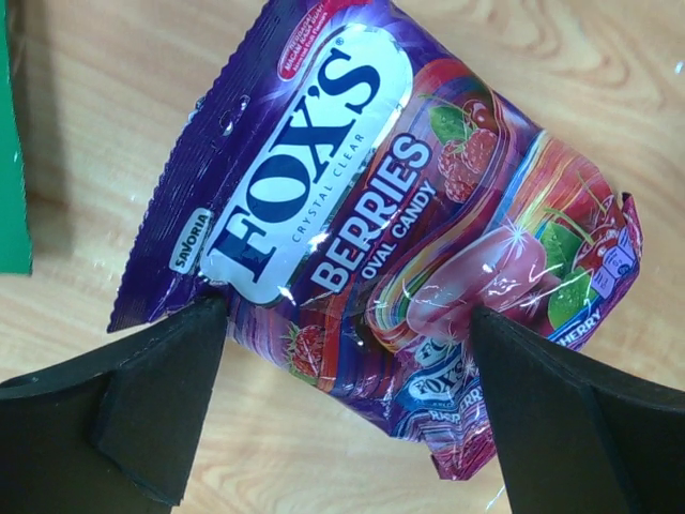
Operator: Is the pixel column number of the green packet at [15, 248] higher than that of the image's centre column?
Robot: no
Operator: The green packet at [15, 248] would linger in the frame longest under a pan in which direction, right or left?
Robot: left
